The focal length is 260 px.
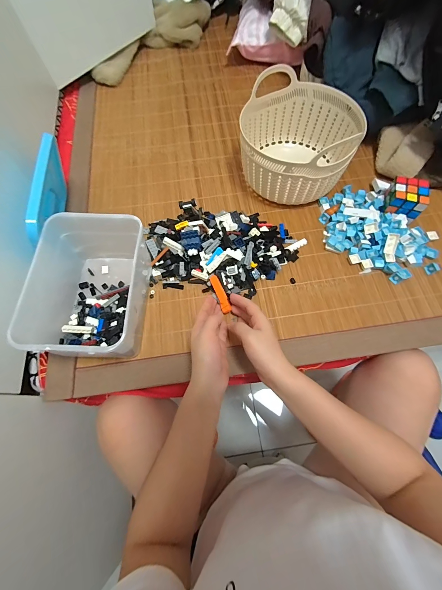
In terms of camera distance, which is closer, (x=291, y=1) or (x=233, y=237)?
(x=233, y=237)

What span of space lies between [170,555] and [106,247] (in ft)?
1.539

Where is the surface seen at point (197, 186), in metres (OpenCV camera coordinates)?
(-0.054, -0.246, 0.597)

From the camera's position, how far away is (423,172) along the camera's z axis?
1.871 feet

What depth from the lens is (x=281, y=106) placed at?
1.875 feet

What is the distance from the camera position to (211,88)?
730 millimetres

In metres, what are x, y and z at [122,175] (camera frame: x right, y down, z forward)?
(-0.228, -0.276, 0.611)

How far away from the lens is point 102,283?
500mm

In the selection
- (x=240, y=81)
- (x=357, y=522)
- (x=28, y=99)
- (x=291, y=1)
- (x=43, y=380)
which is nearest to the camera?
(x=357, y=522)

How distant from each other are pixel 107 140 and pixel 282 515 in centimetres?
79.9

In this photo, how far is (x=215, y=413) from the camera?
0.356m

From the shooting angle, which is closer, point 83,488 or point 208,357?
point 208,357

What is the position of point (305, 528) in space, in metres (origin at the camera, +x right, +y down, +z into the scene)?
(0.082, 0.225, 0.255)

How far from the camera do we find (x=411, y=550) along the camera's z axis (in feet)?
0.709

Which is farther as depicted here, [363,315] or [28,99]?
[28,99]

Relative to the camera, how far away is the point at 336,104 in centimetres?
53.7

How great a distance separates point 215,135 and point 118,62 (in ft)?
1.260

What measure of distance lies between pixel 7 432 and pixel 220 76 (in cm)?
94.1

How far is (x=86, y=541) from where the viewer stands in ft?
1.469

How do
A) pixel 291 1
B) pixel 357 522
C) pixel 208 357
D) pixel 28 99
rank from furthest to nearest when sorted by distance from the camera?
pixel 291 1 > pixel 28 99 > pixel 208 357 > pixel 357 522

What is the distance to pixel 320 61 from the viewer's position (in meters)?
0.583

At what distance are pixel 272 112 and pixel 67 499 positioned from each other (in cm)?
82.6

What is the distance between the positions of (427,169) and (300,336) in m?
0.488
